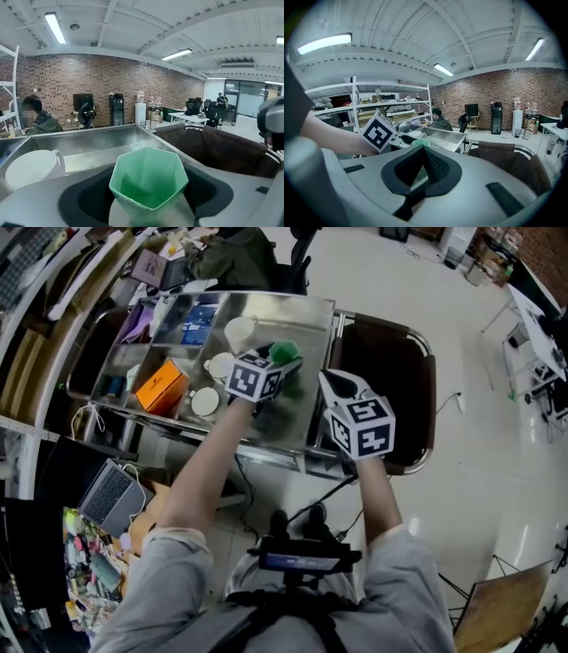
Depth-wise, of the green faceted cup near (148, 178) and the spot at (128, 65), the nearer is the green faceted cup near (148, 178).
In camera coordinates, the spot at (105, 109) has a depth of 3.1 meters.
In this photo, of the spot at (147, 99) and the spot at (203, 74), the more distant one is the spot at (203, 74).
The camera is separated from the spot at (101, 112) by 3.1 meters.
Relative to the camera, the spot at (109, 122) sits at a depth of 3.3 meters.
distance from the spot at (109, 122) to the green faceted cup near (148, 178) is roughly 3.4 meters
